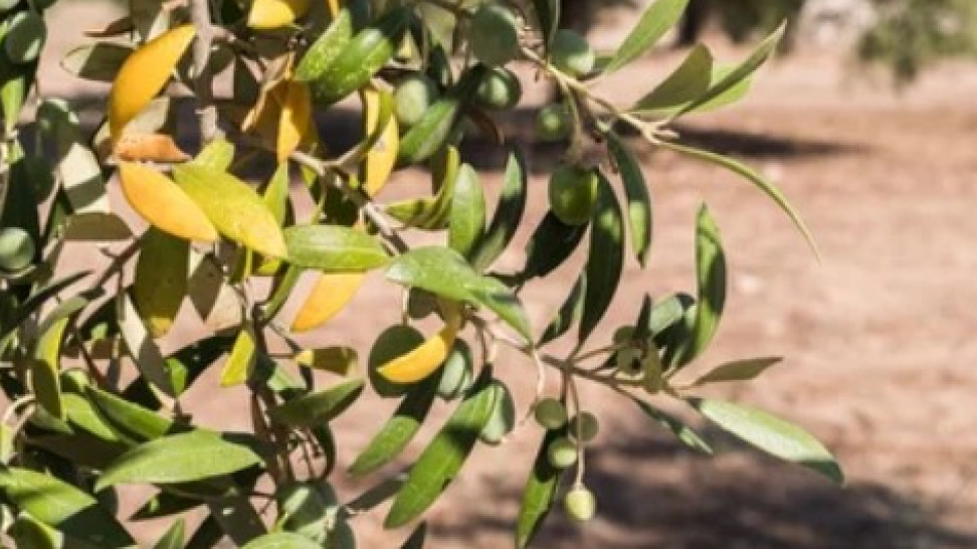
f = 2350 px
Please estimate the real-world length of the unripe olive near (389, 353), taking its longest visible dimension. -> 2.3 centimetres or so.
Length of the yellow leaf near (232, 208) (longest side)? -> close to 4.1 centimetres
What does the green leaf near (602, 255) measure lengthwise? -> It's 5.2 centimetres long.
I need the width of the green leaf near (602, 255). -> Close to 1.1 centimetres.
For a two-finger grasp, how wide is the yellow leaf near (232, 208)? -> I'd estimate 1.6 centimetres.
